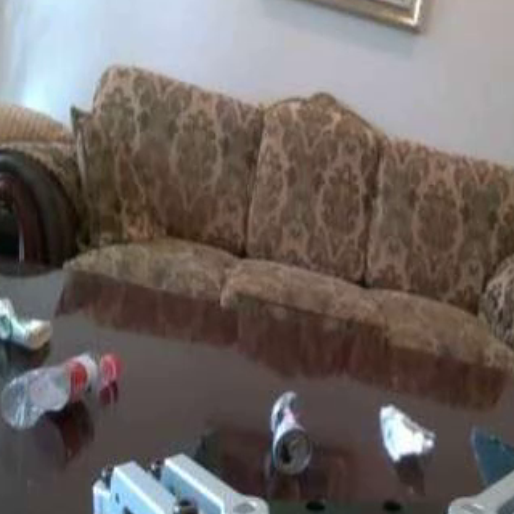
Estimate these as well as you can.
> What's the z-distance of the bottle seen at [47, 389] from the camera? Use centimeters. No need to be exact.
I'd say 71 centimeters.
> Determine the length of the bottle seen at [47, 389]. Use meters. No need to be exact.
Around 0.19 meters, longest side.
